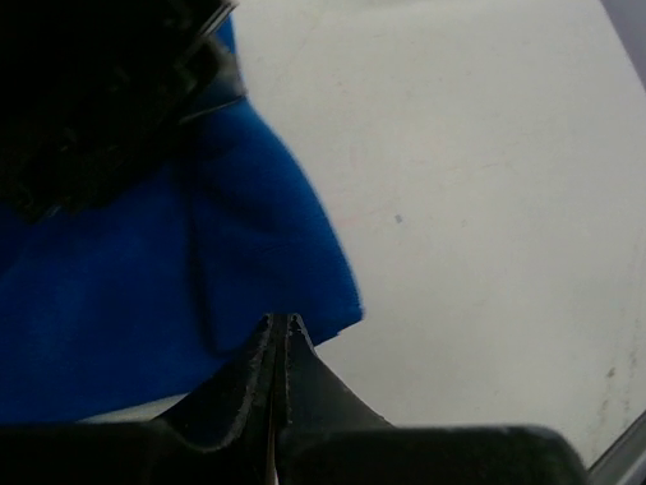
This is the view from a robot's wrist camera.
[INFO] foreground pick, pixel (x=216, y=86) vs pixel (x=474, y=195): Pixel (x=216, y=86)
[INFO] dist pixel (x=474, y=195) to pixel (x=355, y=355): 0.123 metres
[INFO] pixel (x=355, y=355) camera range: 0.221 metres
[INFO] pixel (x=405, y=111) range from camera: 0.278 metres
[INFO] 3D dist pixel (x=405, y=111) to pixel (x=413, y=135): 0.015 metres
